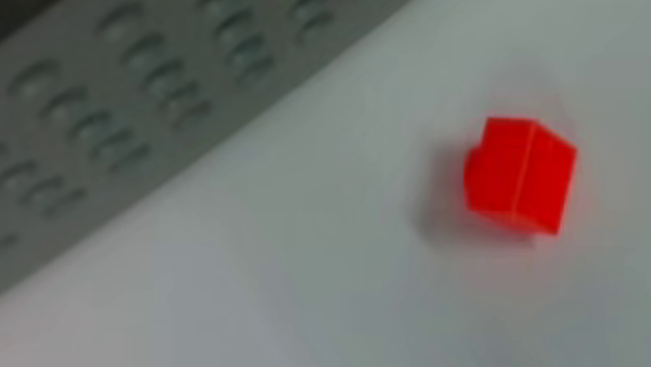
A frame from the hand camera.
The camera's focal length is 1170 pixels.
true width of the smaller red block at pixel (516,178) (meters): 0.018
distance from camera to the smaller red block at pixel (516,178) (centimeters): 18.4
